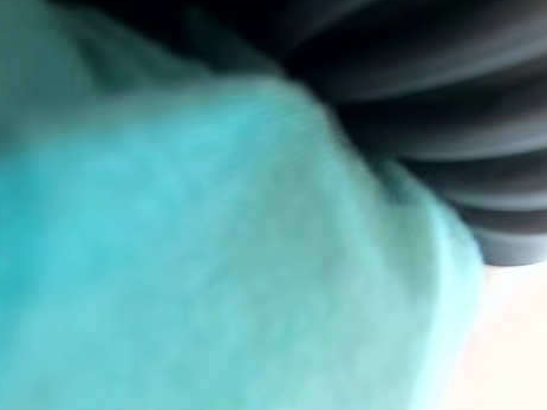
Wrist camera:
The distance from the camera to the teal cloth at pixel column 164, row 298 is 0.054 m.
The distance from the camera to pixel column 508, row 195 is 0.079 m.
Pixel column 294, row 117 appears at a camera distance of 0.069 m.
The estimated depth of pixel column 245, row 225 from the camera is 0.062 m.
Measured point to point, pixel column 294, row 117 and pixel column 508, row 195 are 0.049 m apart.
